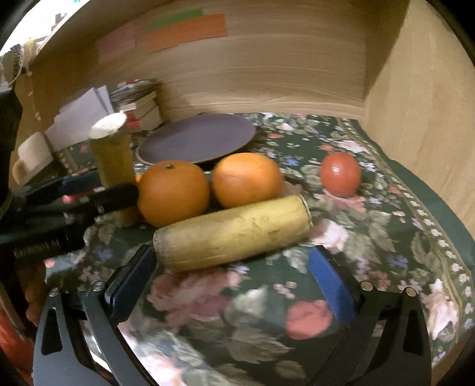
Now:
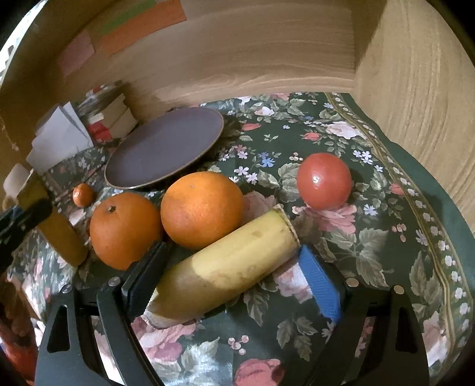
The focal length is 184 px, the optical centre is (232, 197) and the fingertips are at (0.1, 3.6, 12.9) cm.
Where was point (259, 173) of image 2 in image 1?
[286, 169]
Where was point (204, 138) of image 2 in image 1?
[238, 137]
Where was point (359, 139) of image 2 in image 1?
[364, 154]
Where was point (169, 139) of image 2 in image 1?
[201, 136]
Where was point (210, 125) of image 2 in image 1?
[242, 128]
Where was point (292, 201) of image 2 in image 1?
[314, 190]
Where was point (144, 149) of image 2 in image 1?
[177, 141]
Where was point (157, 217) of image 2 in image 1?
[207, 182]
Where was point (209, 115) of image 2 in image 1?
[240, 121]
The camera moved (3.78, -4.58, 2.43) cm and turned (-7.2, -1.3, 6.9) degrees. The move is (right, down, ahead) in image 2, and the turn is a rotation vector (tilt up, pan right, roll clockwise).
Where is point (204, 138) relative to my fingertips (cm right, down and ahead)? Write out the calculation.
Same point in image 1: (238, 137)
Lens distortion: small
Without the rotation = (238, 137) rotated by (7.2, 1.3, -6.9) degrees = (234, 110)
Parallax in x = 234 − 204 = 30 px
Pixels from centre = 234 − 232 = 2 px
Depth = (focal length × move right − pixels from centre × move ahead) ÷ parallax = (184 × 3.78 − 2 × 2.43) ÷ 30 = (695.52 − 4.86) ÷ 30 = 690.66 ÷ 30 = 23.0 cm
Right of the camera ≈ -3.6 cm
Down from the camera ≈ -7.6 cm
From the fingertips = (right, down, depth) − fingertips = (-3.6, -7.6, 23.0) − (0.1, 3.6, 12.9) = (-3.7, -11.2, 10.1) cm
Would the fingertips close on that exact spot? no
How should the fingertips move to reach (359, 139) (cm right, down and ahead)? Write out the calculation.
Same point in image 1: (364, 154)
Lens distortion: too large to triangulate
Depth by eye ≈ 18.9 cm
Right of the camera ≈ 16.5 cm
Down from the camera ≈ -7.5 cm
From the fingertips = (right, down, depth) − fingertips = (16.5, -7.5, 18.9) − (0.1, 3.6, 12.9) = (16.4, -11.1, 6.0) cm
Would the fingertips close on that exact spot? no
